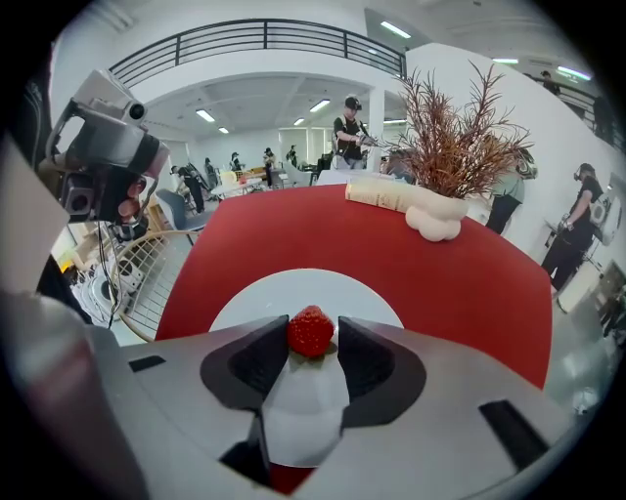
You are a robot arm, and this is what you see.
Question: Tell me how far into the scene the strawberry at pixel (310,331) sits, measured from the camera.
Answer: Around 10.1 centimetres

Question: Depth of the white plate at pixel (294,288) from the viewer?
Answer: Around 13.8 centimetres

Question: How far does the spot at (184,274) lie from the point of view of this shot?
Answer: Around 16.3 centimetres

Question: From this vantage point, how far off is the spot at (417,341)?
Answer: Around 6.0 centimetres

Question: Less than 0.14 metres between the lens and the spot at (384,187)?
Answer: No

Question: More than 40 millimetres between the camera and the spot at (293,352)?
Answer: Yes

